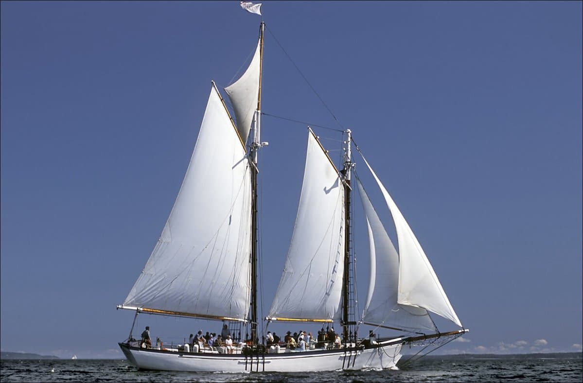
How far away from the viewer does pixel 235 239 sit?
51.5 metres

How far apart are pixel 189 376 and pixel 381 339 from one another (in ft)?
52.2

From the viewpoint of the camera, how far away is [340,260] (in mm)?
53719

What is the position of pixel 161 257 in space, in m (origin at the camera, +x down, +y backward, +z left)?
(4.53, -47.53, 8.93)

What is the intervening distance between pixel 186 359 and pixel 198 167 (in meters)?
13.5

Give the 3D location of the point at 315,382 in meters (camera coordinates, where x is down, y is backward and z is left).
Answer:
(10.95, -39.53, -1.39)

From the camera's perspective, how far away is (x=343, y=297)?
53188 millimetres

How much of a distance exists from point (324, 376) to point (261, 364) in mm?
4425

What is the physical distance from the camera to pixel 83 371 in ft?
195

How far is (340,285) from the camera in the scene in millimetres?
53094

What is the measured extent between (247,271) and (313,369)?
8810mm

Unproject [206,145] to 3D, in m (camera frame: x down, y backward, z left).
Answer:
(-3.38, -50.31, 6.20)

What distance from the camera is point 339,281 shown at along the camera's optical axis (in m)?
53.2

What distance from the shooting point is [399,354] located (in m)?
52.0

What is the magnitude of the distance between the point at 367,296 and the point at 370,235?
14.9 ft

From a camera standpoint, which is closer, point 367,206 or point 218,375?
point 218,375

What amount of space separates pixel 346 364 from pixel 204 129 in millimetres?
19882

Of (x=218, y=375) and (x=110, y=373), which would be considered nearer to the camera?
(x=218, y=375)

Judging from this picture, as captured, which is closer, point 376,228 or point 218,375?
point 218,375

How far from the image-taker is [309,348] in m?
48.9

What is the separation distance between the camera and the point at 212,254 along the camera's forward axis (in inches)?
1957
